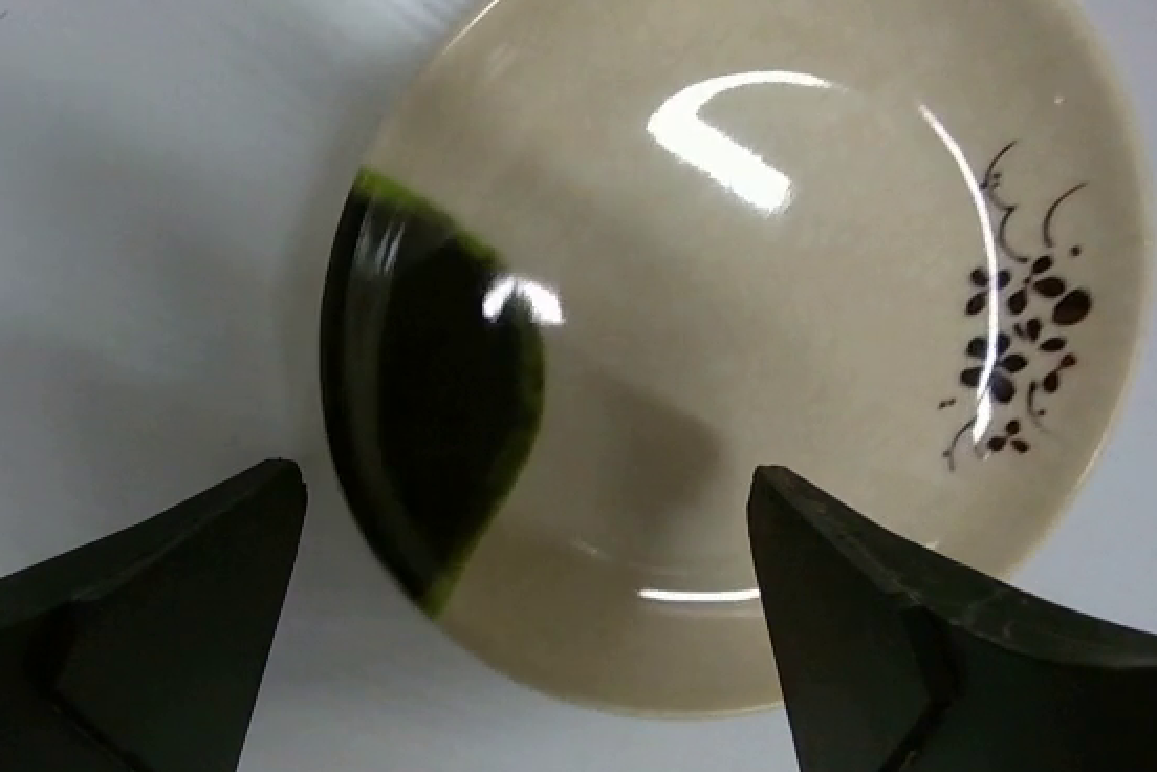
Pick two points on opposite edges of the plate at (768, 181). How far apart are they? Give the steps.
Physical size ≈ 14.9 cm
Edge pixels: (351, 499), (1112, 74)
Size in the image = √((1112 - 351)² + (499 - 74)²) = 872 px
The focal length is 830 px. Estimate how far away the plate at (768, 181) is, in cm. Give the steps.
Distance = focal length × physical size / size in the image = 830 × 14.9 / 872 = 14.2 cm
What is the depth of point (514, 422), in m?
0.154
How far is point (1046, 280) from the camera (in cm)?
15.7
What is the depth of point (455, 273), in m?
0.142
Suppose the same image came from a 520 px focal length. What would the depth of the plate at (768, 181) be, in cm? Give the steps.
Distance = focal length × physical size / size in the image = 520 × 14.9 / 872 = 8.9 cm
